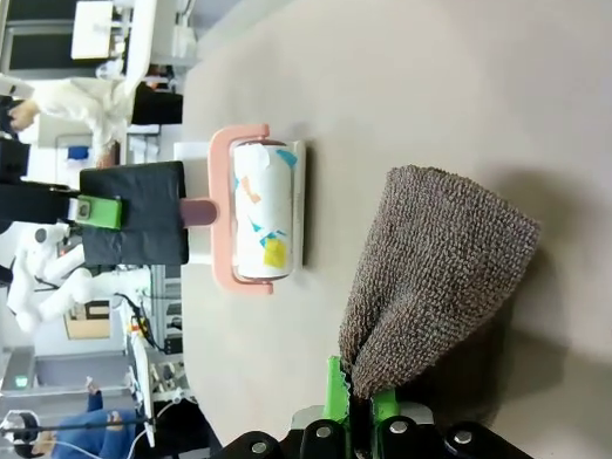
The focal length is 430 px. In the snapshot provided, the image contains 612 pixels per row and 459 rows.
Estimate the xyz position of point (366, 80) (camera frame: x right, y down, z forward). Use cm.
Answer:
(4.1, -9.9, 27.0)

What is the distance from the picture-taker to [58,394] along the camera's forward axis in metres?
4.28

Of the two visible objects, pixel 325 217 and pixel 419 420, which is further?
pixel 325 217

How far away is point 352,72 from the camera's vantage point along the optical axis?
0.928 feet

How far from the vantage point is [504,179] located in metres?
0.18

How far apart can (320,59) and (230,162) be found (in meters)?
0.11

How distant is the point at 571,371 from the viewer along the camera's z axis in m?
0.15

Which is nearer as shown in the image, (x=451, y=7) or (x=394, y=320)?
(x=394, y=320)

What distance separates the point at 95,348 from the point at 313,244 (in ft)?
18.63

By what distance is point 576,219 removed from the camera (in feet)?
0.49

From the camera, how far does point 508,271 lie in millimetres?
116

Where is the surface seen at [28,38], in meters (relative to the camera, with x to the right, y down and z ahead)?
(-3.656, -2.679, 4.512)

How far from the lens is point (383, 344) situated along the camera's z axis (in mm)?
118

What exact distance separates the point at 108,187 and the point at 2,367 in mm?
5777

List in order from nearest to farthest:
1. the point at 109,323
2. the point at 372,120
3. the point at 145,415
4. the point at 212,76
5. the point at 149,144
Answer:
the point at 372,120 < the point at 212,76 < the point at 145,415 < the point at 109,323 < the point at 149,144

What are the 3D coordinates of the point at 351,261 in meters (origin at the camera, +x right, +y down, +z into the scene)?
(0.031, 0.022, 0.292)

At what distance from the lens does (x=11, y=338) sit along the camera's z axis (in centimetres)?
449.3

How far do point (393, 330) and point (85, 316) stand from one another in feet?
9.66

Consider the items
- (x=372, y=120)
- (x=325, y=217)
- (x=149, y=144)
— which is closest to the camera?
(x=372, y=120)

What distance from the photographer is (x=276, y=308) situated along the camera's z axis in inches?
15.85

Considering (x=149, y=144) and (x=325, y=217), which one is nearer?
(x=325, y=217)

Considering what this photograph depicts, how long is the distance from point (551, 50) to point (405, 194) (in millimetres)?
105

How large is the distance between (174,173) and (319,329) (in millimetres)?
165
